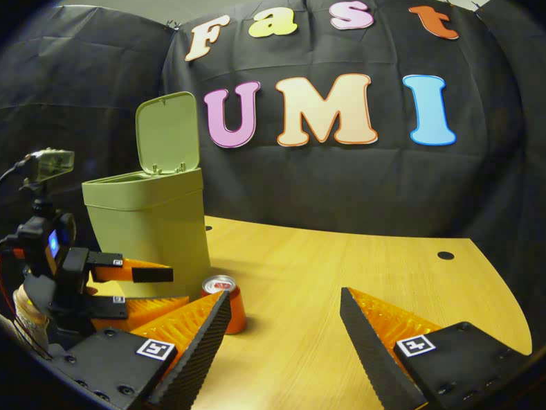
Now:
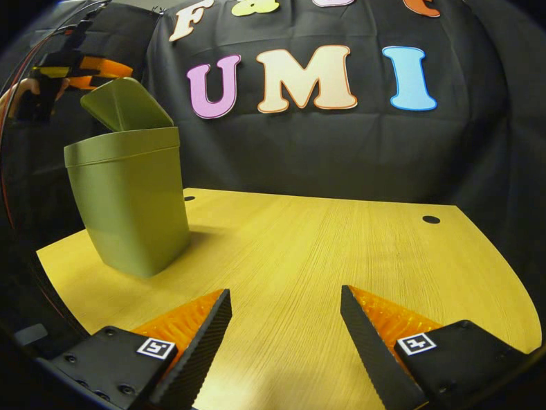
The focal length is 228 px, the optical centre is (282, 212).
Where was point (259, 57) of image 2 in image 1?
[278, 85]
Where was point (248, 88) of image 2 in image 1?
[268, 118]
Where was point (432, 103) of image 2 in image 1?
[451, 137]
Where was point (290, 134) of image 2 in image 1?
[310, 168]
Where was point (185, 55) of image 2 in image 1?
[202, 77]
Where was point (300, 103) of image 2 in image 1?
[320, 137]
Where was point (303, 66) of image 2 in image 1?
[323, 96]
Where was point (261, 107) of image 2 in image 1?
[281, 140]
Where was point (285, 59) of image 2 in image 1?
[305, 89]
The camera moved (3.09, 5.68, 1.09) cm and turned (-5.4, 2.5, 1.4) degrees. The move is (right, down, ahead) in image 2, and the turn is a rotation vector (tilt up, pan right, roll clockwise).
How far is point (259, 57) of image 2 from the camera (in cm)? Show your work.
Match in image 1: (278, 85)
Lens distortion: too large to triangulate
Depth: about 67.4 cm
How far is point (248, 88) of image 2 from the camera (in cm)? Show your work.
Match in image 1: (268, 118)
Lens distortion: too large to triangulate
Depth: about 73.6 cm
